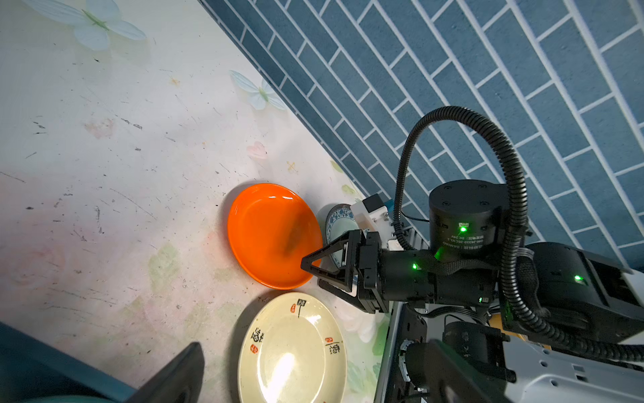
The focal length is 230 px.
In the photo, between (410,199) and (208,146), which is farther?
(410,199)

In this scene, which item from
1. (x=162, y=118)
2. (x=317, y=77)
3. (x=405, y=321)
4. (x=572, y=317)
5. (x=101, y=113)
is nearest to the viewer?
(x=572, y=317)

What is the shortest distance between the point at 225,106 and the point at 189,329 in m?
0.319

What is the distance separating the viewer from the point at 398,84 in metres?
0.434

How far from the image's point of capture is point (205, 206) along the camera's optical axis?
0.297 m

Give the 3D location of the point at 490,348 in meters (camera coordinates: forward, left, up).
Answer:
(0.300, -0.237, -0.158)

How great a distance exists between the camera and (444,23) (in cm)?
36.0

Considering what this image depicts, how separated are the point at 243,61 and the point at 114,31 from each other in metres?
0.197

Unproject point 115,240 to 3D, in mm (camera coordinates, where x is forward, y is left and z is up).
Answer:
(228, 200, -19)

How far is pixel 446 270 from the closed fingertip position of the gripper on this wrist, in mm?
160

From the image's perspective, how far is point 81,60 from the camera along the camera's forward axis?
0.894 feet

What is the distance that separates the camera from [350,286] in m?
0.245

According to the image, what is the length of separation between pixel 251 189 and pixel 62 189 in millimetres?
188

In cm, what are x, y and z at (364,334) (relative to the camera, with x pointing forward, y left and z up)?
(37.5, -8.5, -17.8)

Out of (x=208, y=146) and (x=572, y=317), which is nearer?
(x=572, y=317)

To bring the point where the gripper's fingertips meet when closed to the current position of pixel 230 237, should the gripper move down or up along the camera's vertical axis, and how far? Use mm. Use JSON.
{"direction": "up", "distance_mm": 30}

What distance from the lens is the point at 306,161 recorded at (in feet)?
1.479

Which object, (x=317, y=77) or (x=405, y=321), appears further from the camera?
(x=317, y=77)

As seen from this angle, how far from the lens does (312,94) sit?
516 millimetres

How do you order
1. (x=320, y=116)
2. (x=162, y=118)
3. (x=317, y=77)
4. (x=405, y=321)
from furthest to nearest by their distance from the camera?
(x=320, y=116), (x=317, y=77), (x=405, y=321), (x=162, y=118)

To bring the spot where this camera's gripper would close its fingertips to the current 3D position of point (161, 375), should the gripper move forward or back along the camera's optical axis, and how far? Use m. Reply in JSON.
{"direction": "back", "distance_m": 0.020}

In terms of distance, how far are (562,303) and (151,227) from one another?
388 millimetres

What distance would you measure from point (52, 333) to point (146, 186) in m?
0.148

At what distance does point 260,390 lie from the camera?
0.255 meters

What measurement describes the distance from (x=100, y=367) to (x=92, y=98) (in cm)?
27.1

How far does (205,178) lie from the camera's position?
31.1cm

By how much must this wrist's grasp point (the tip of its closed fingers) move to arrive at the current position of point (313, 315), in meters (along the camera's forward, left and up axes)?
(0.230, -0.001, -0.076)
